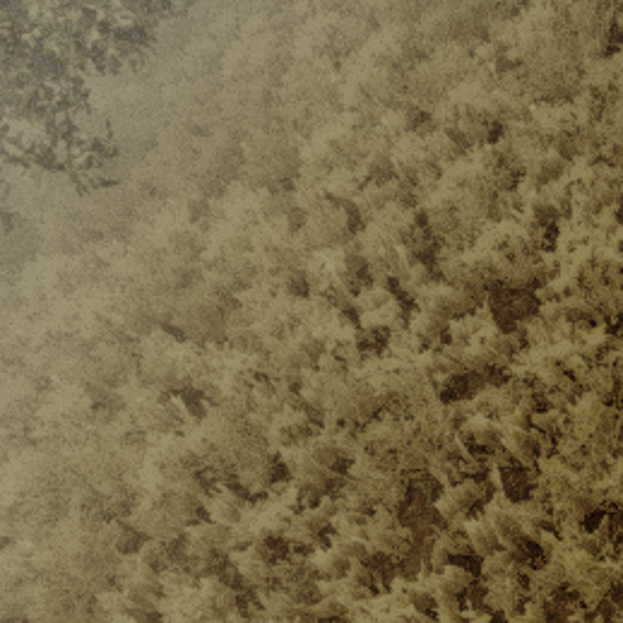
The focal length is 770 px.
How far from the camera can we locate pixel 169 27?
45.8 ft

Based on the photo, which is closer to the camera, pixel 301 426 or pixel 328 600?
pixel 328 600

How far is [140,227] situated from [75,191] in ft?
9.41

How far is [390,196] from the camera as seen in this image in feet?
24.8

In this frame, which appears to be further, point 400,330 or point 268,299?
point 268,299

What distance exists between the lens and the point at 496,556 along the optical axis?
4.32 meters

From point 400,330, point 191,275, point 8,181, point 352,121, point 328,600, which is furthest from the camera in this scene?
point 8,181

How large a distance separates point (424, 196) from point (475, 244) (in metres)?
0.96

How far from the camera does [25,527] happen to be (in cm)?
739

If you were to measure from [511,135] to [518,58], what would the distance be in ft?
4.57

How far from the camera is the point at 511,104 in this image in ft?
22.8

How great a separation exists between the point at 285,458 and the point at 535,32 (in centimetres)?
441

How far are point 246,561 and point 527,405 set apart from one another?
240 centimetres

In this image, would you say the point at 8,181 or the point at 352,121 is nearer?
the point at 352,121

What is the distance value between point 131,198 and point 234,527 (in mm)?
5629

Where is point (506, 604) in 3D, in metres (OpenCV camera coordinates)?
(1.12, 1.71, 4.18)

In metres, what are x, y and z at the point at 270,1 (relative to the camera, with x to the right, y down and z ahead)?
(-0.43, -4.37, 12.03)

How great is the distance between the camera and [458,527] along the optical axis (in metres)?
4.69

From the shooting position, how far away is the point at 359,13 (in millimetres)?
10187

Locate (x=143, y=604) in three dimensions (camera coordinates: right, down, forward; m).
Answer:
(-1.30, 2.38, 6.37)

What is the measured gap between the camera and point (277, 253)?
774 cm

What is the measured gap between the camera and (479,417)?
5.03 meters

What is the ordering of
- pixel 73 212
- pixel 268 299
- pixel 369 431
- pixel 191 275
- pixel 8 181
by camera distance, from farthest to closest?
pixel 8 181 → pixel 73 212 → pixel 191 275 → pixel 268 299 → pixel 369 431
